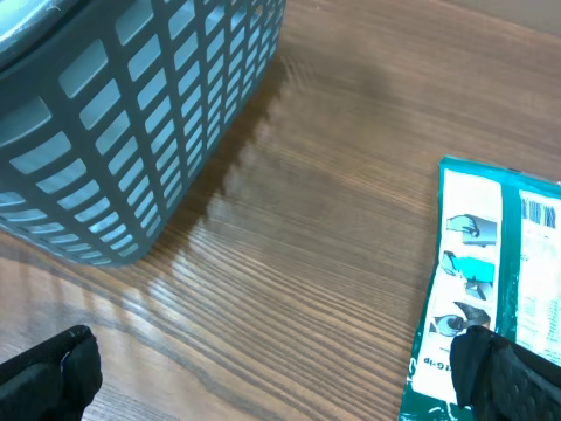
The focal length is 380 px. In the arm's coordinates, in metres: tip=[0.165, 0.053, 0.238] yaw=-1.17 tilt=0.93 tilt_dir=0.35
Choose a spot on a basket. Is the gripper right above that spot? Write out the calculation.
Basket: pixel (76, 95)
Where the gripper would land: (261, 387)
Error right in the image ≈ -0.087 m
Error up in the image ≈ 0.105 m
Image right, in the arm's axes = (cos(yaw), sin(yaw)) = (cos(-1.17), sin(-1.17)) = (0.390, -0.921)
Image up, in the arm's axes = (-sin(yaw), cos(yaw)) = (0.921, 0.390)
Move = error right × image right + error up × image up = -0.087 × (0.390, -0.921) + 0.105 × (0.921, 0.390) = (0.063, 0.121) m
Target = tip + move = (0.165, 0.053) + (0.063, 0.121) = (0.228, 0.174) m
Length of the move = √(0.063² + 0.121²) = 0.136 m
Lined up (within 0.02 m)? 0.136 ≥ 0.02, so no
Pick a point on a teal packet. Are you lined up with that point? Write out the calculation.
Teal packet: pixel (497, 287)
Where the gripper would land: (261, 387)
Error right in the image ≈ 0.221 m
Error up in the image ≈ 0.087 m
Image right, in the arm's axes = (cos(yaw), sin(yaw)) = (cos(-1.17), sin(-1.17)) = (0.390, -0.921)
Image up, in the arm's axes = (-sin(yaw), cos(yaw)) = (0.921, 0.390)
Move = error right × image right + error up × image up = 0.221 × (0.390, -0.921) + 0.087 × (0.921, 0.390) = (0.166, -0.170) m
Target = tip + move = (0.165, 0.053) + (0.166, -0.170) = (0.331, -0.117) m
Length of the move = √(0.166² + (-0.170)²) = 0.238 m
Lined up (within 0.02 m)? 0.238 ≥ 0.02, so no
